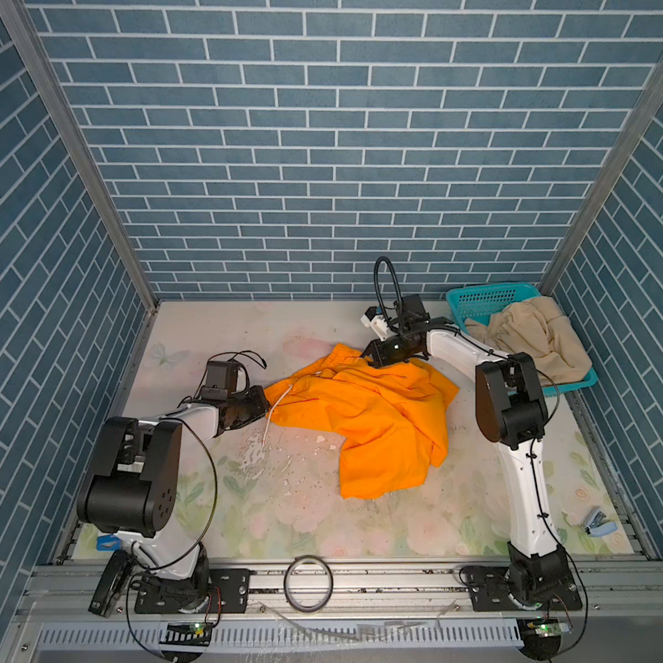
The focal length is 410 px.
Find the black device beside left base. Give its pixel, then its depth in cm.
(103, 601), 71.3 cm
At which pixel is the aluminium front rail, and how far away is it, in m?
(357, 614), 0.734 m
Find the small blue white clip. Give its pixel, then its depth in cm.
(599, 526), 80.9 cm
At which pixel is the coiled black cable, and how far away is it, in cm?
(292, 601), 73.3 cm
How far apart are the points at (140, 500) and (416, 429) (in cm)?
58.4
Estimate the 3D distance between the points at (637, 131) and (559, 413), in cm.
64.9
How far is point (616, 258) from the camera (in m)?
0.95
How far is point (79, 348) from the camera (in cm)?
92.6
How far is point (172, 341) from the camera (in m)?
1.15
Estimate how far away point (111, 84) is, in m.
0.83
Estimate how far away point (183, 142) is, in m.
0.92
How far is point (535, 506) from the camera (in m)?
0.65
